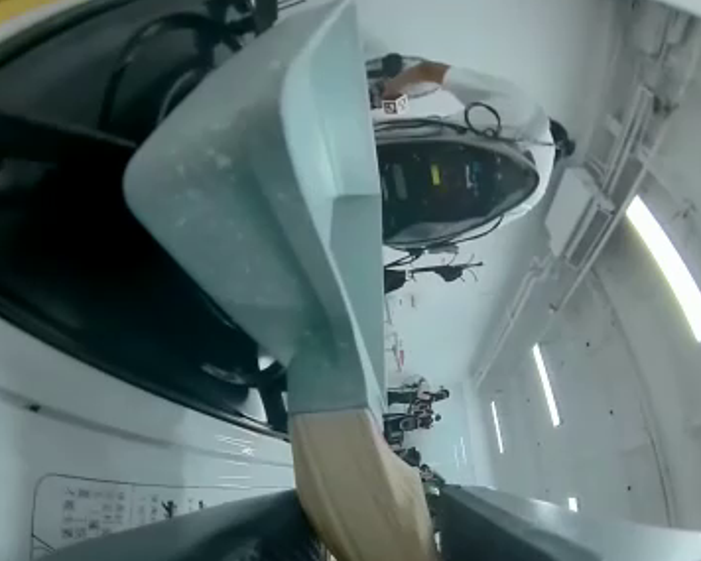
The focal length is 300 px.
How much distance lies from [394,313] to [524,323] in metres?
2.189

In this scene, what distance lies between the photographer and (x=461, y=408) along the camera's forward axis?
5.504m

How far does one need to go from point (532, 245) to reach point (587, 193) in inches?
55.59

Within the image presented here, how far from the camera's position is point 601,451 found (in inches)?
109.77

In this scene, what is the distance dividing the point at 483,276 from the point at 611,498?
12.200 feet

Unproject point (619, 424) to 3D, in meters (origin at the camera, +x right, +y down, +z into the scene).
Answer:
(3.371, 1.632, 2.568)

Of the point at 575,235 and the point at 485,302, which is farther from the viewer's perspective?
the point at 485,302

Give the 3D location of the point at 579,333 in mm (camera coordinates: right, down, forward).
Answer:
(3352, 641, 3601)

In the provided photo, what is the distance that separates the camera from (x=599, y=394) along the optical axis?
3046mm

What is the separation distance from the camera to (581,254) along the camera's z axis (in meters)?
2.859

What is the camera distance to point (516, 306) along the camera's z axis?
4233 mm

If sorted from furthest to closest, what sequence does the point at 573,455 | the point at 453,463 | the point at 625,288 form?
the point at 453,463
the point at 573,455
the point at 625,288

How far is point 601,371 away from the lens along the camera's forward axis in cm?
304.8

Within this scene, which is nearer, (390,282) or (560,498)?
(390,282)

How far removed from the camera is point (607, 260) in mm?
2825

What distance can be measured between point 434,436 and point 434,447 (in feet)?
0.795

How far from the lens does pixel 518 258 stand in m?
4.024
